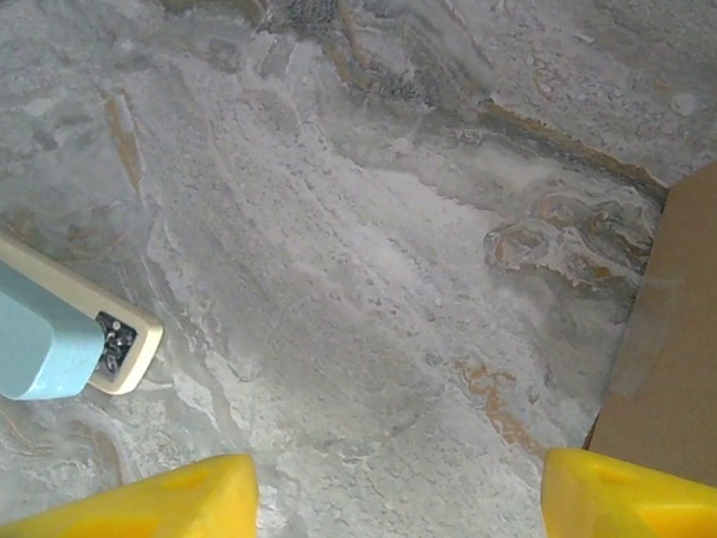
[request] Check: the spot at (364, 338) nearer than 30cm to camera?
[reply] yes
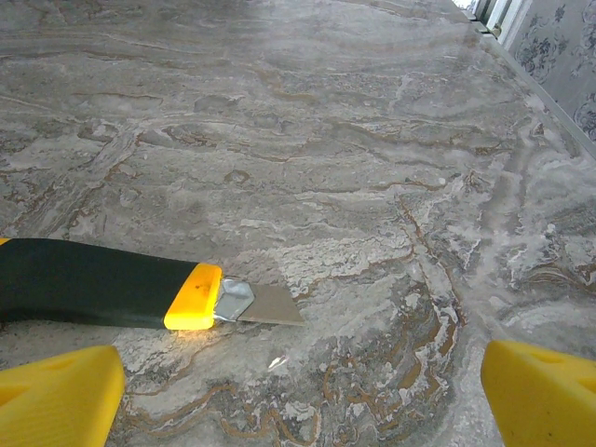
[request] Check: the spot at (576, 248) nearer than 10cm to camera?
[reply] no
